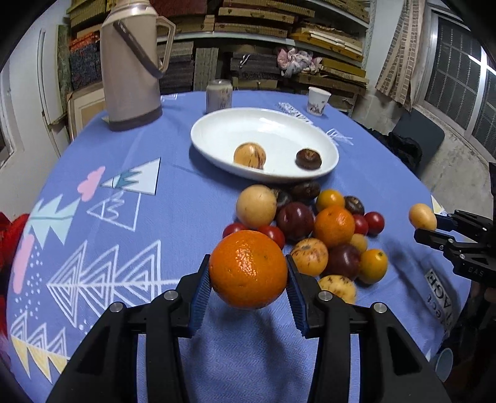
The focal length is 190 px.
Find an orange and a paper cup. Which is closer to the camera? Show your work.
Orange: pixel (247, 265), depth ~ 9.2 cm
Paper cup: pixel (317, 95), depth ~ 47.2 cm
Comparison: 9.2 < 47.2
Answer: orange
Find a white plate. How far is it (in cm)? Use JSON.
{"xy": [217, 133], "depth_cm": 33.5}
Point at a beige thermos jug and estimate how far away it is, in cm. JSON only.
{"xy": [133, 69], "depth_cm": 27.3}
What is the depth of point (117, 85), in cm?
28.5
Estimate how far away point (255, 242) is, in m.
0.102
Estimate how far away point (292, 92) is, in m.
1.319
